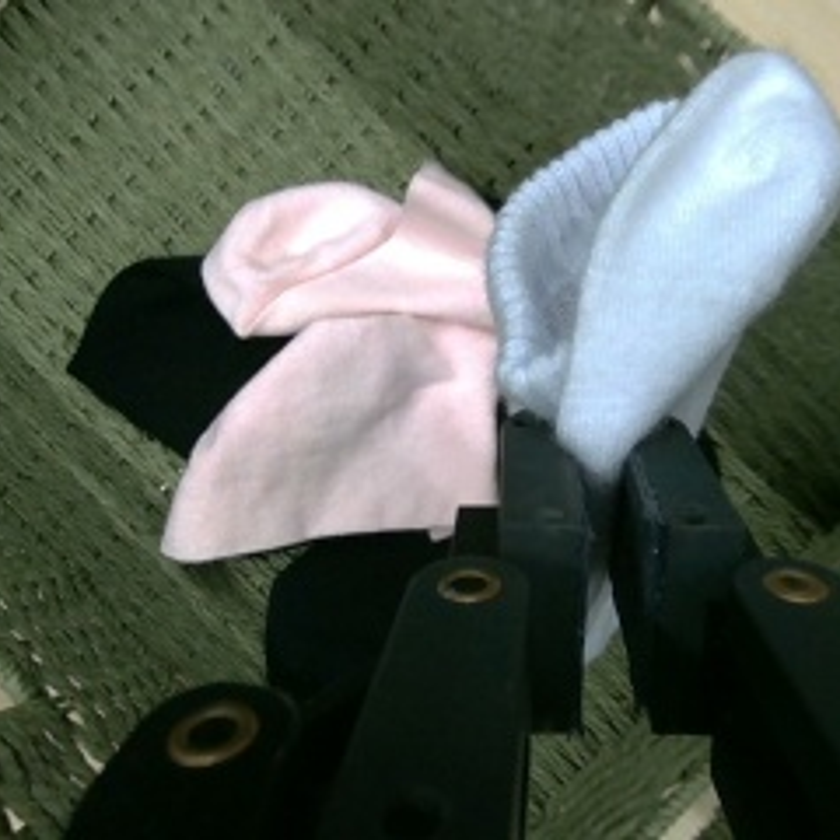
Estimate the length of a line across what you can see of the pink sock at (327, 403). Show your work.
True size ~ 12.8 cm
Opposite edges: (323, 185), (330, 532)
Size in the image = sqrt((330 - 323)**2 + (532 - 185)**2) = 347 px
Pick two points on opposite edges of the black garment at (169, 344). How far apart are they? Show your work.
True size ~ 5.1 cm
Opposite edges: (114, 407), (208, 302)
Size in the image = sqrt((208 - 114)**2 + (407 - 302)**2) = 141 px
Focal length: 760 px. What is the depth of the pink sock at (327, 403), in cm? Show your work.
Depth = focal length * true size / size in the image = 760 * 12.8 / 347 = 28.0 cm
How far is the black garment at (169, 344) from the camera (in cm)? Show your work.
Depth = focal length * true size / size in the image = 760 * 5.1 / 141 = 27.5 cm
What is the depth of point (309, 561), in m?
0.279
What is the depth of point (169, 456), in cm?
28.8
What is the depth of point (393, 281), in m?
0.269
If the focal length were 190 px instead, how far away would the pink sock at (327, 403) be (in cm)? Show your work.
Depth = focal length * true size / size in the image = 190 * 12.8 / 347 = 7.0 cm
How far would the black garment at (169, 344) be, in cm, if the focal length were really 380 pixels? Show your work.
Depth = focal length * true size / size in the image = 380 * 5.1 / 141 = 13.7 cm
